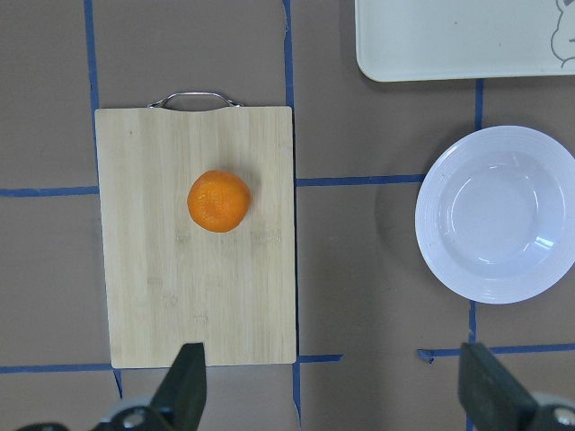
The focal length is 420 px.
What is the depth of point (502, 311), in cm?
56.5
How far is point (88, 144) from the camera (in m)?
0.522
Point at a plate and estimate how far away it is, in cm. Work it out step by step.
Position in the image: (496, 206)
Edges: (495, 127), (495, 303)
Size in pixels = 303 - 127 = 176 px
True size ≈ 22.1 cm
Depth = focal length * true size / size in pixels = 420 * 22.1 / 176 = 52.7 cm
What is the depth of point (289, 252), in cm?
53.8
